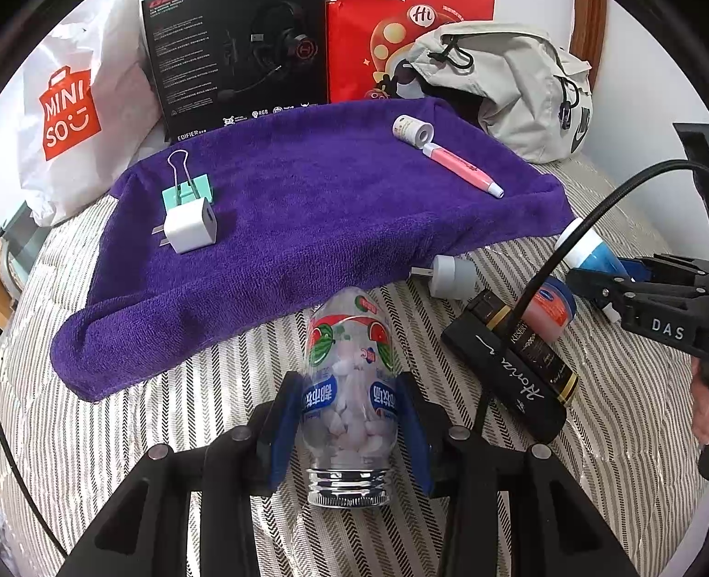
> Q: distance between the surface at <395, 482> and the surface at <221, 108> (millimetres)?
392
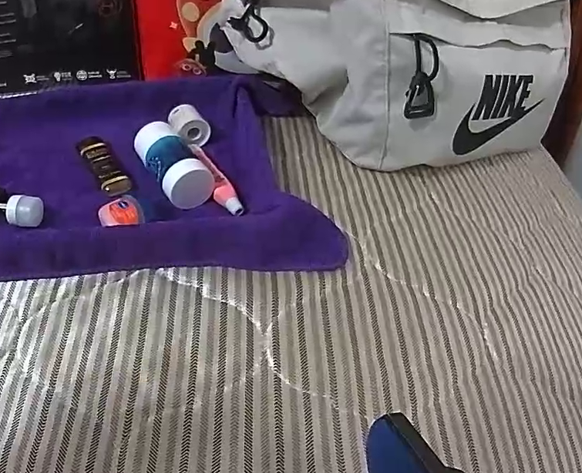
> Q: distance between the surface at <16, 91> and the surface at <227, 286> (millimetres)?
376
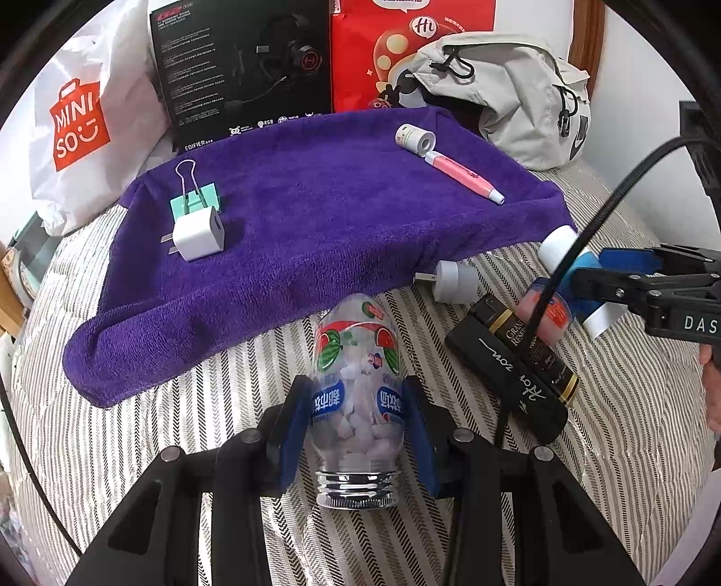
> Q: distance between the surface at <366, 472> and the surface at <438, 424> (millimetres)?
28
